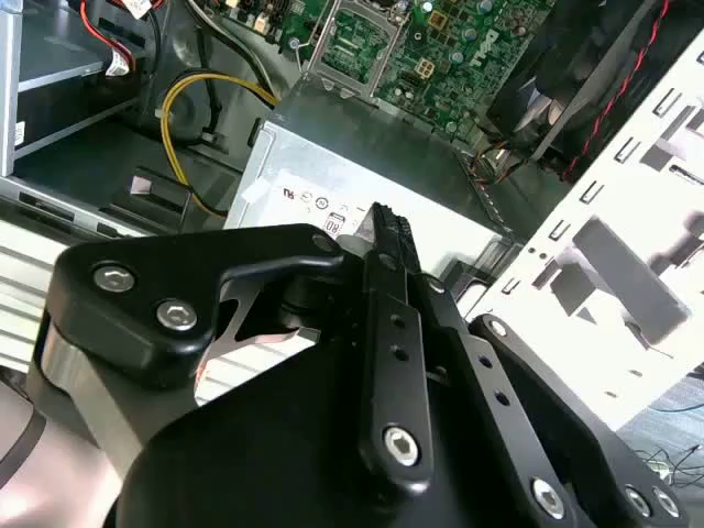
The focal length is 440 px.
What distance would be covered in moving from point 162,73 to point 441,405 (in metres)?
0.344

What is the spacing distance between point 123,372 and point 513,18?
32.8cm

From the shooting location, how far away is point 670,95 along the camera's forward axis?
173 mm

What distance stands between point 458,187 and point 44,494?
1.404 ft

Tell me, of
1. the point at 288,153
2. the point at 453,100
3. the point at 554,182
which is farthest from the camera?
the point at 453,100

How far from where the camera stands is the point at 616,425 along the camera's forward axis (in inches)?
21.16

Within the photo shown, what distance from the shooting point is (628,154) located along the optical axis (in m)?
0.186

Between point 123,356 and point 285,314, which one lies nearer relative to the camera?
point 123,356

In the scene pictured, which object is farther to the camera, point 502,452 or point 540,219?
point 540,219

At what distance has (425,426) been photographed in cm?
6.9

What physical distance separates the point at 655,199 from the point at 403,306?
375 mm

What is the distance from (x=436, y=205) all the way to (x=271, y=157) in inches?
3.33

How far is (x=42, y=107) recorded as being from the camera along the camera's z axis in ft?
0.740

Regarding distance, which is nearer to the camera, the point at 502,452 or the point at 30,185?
the point at 502,452

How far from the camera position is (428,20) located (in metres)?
0.294

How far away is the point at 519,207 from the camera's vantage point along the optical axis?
265mm

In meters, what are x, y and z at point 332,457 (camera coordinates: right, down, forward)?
(-0.003, 0.030, 0.065)

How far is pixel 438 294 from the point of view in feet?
0.407

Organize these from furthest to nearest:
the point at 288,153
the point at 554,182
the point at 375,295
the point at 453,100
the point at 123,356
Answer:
the point at 453,100
the point at 554,182
the point at 288,153
the point at 375,295
the point at 123,356

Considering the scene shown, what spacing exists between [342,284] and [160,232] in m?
0.149

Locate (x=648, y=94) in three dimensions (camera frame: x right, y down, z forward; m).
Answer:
(0.122, -0.069, 0.177)

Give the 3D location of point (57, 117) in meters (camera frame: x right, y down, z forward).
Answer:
(-0.166, -0.082, 0.244)

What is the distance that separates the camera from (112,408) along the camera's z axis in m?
0.067
